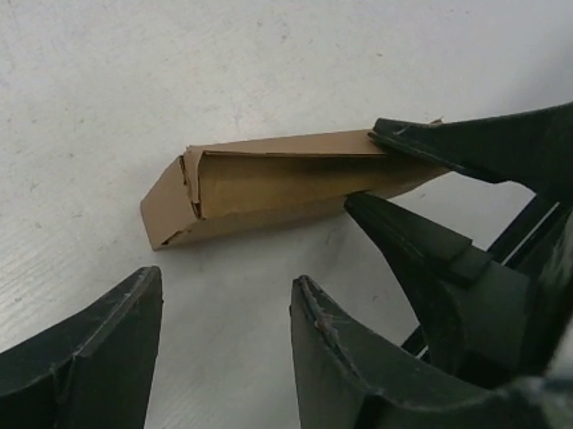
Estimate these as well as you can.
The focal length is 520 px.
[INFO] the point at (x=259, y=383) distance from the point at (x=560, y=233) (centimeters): 25
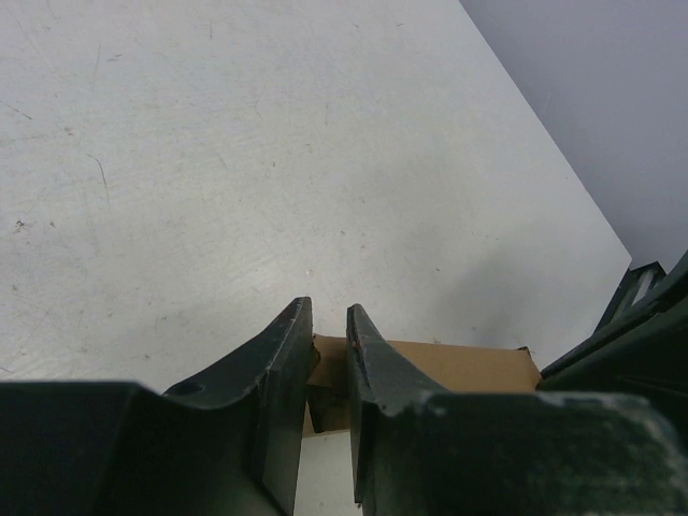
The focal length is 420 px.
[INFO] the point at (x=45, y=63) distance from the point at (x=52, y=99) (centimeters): 2
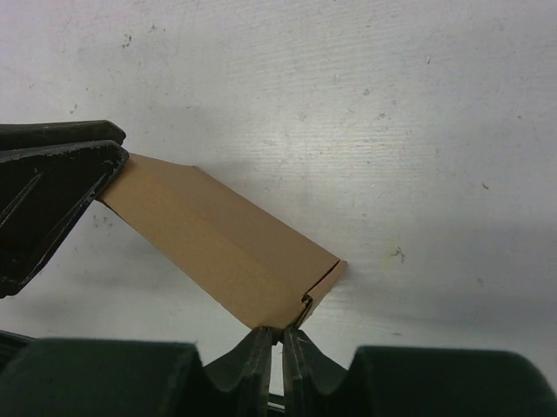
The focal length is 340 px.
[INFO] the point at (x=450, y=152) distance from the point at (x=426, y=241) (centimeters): 5
